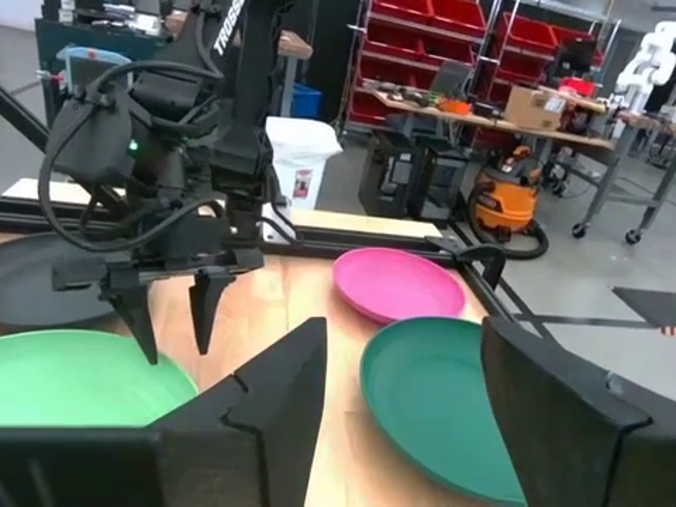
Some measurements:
how far apart the spot at pixel (547, 231) and the spot at pixel (634, 338)
a) 2.7 metres
b) 1.9 metres
c) 3.8 metres
d) 1.3 metres

d

I want to know how far the spot at pixel (547, 231) is from the camera.
a) 2.5 metres
b) 3.5 metres

b

Find the depth of the spot at pixel (626, 311).
a) 5.3 metres
b) 2.5 metres

b

Given the spot at pixel (666, 180) and the spot at pixel (579, 189), return the one farther from the camera.
a) the spot at pixel (666, 180)
b) the spot at pixel (579, 189)

b

From this vantage point, how far off is the spot at pixel (634, 338)?
a) 9.2 metres
b) 2.3 metres
c) 4.6 metres

b

The spot at pixel (454, 326) — depth?
a) 0.6 metres
b) 1.2 metres

a

